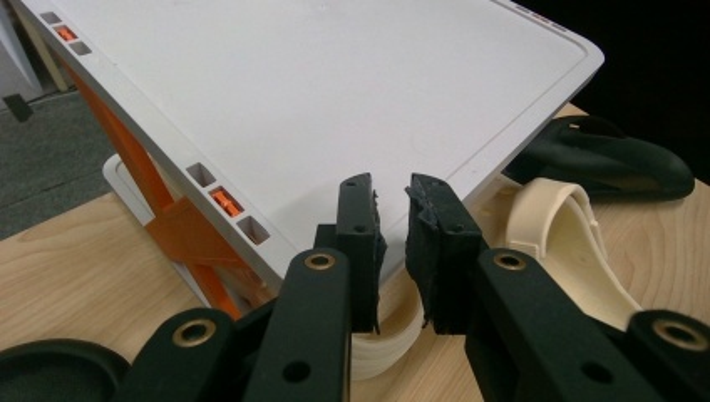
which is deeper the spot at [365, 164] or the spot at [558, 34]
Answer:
spot at [558, 34]
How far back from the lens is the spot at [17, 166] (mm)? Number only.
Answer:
1046
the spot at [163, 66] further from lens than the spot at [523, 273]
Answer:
yes
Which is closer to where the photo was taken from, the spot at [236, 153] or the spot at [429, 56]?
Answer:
spot at [236, 153]
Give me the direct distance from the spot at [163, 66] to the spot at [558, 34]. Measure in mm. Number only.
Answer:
225
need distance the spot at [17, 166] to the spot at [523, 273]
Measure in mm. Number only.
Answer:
1411
